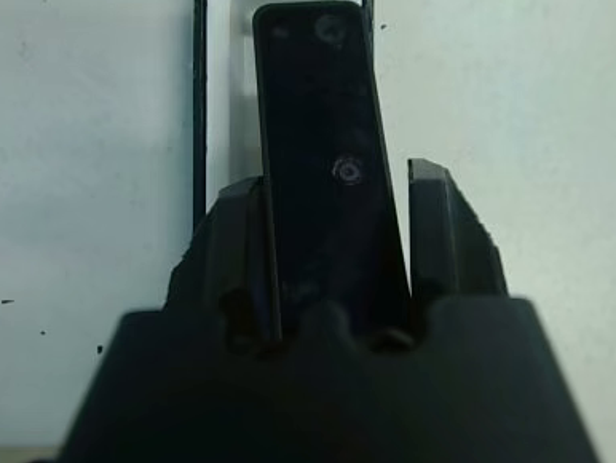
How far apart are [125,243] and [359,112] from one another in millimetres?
93

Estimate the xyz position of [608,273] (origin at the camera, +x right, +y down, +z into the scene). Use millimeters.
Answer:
(108, 15, 166)

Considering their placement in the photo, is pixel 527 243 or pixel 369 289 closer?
pixel 369 289

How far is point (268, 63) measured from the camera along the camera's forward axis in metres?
0.108

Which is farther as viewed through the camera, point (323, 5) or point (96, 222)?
point (96, 222)

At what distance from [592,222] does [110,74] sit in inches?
6.76

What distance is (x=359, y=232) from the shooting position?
0.320 ft

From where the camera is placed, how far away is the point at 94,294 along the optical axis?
0.159 m

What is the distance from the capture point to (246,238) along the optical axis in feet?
0.294

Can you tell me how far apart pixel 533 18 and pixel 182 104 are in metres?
0.124

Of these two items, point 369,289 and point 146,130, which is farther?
point 146,130

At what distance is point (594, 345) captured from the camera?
168 millimetres

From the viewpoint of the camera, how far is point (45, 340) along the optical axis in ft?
0.525

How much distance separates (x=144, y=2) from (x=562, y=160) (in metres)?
0.151

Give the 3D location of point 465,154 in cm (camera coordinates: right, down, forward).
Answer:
(5.5, -2.7, 16.0)

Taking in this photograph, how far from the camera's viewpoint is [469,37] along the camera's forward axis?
0.156m

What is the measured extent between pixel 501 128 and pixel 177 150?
0.110 meters

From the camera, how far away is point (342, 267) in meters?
0.096

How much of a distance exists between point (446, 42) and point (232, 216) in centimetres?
10.7

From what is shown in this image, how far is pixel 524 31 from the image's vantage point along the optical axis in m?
0.156

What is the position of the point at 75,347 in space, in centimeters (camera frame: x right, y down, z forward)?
(-7.5, 3.7, 16.1)
